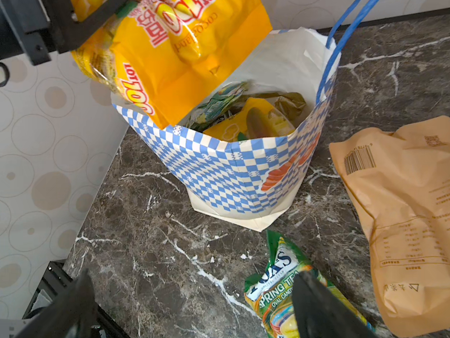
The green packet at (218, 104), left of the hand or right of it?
right
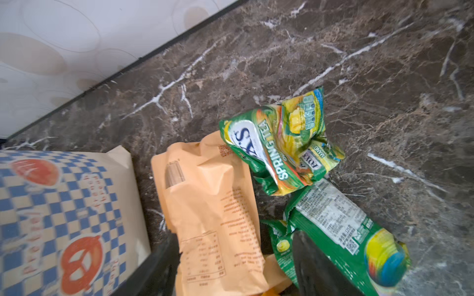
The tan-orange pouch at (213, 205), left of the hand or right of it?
left
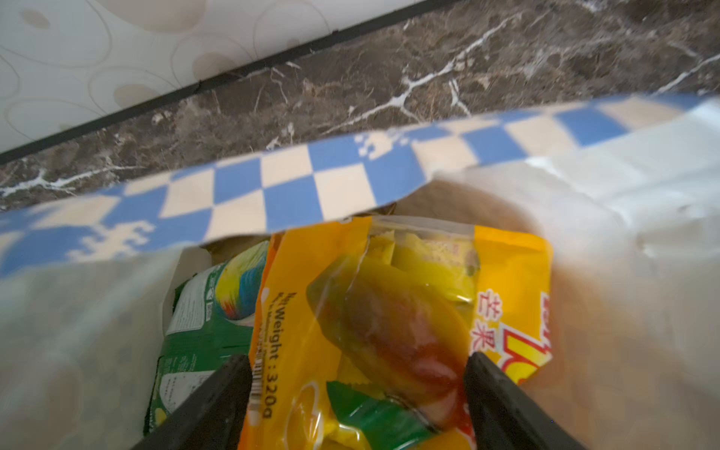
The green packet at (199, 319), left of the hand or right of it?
left
